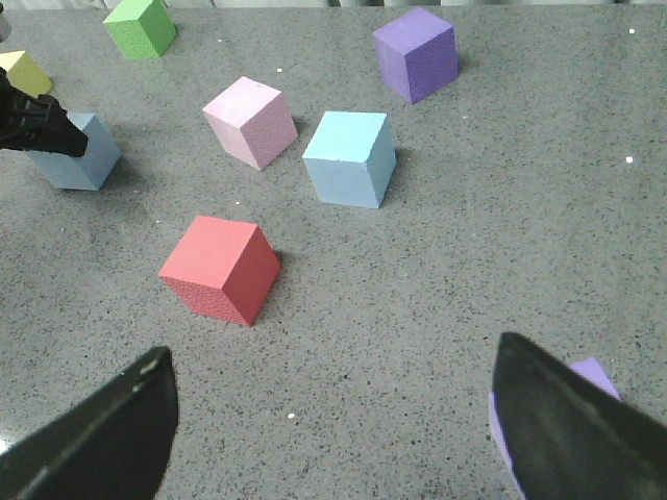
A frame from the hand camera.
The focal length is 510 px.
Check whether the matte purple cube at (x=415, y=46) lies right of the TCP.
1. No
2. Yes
2. Yes
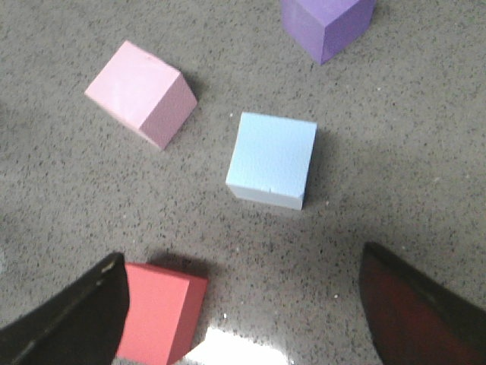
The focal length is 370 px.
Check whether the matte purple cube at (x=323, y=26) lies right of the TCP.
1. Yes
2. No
1. Yes
